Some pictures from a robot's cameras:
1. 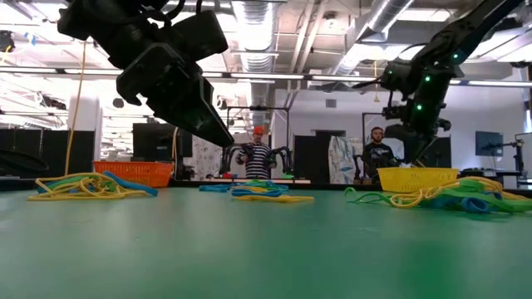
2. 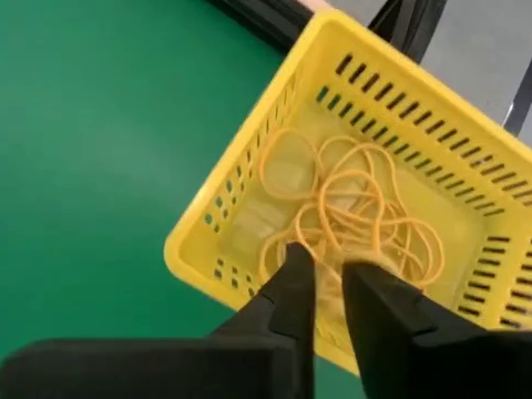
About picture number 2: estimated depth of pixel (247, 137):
12.0 centimeters
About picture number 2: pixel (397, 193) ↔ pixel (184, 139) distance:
11.3 centimeters
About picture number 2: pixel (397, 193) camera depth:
18.8 centimeters
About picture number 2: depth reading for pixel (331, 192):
18.2 centimeters
